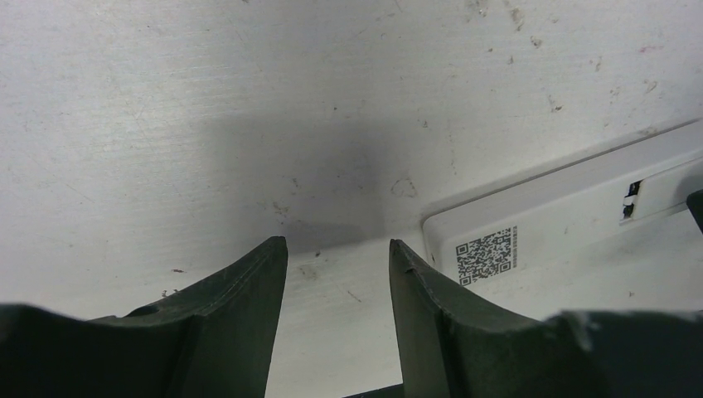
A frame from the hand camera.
Q: Where does the QR code label sit laterally compared with the fingertips? Measure in mm.
A: Looks like 65 mm right.
